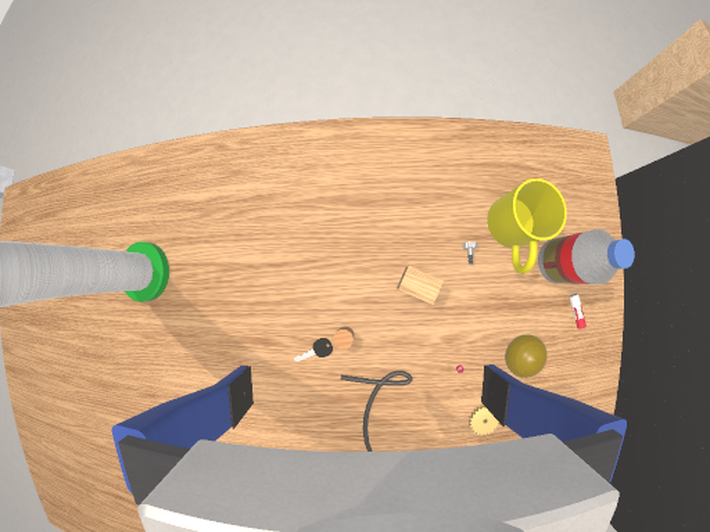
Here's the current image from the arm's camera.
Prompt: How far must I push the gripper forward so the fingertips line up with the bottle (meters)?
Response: 0.167

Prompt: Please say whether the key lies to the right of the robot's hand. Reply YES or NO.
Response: NO

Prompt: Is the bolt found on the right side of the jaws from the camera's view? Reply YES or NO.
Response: YES

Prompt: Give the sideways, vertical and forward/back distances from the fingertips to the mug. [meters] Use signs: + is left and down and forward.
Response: (-0.233, -0.125, 0.271)

